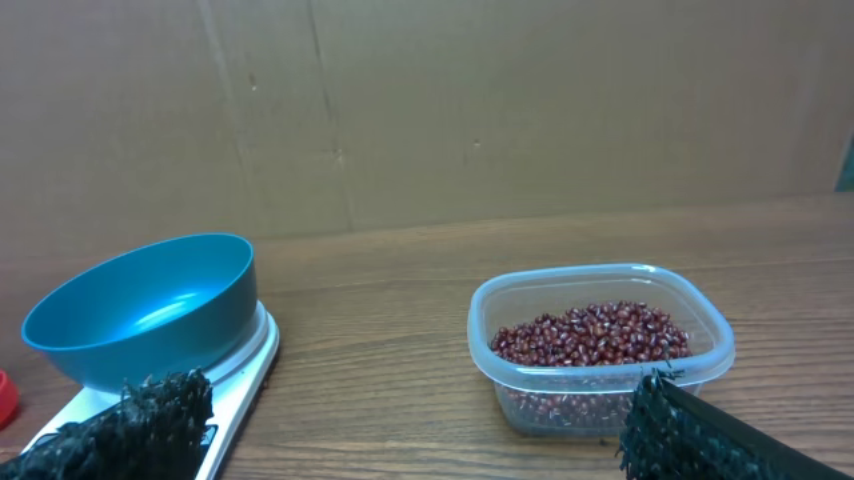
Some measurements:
**Question:** sideways offset the blue bowl @ (140, 308) vs gripper
**Answer:** 27.1 cm to the left

**Question:** sideways offset the white scale @ (235, 375) vs gripper
**Answer:** 15.5 cm to the left

**Question:** Along the line the hand is pointing, how far ahead of the fingertips does the blue bowl @ (140, 308) lie?
**Answer:** About 27.1 cm

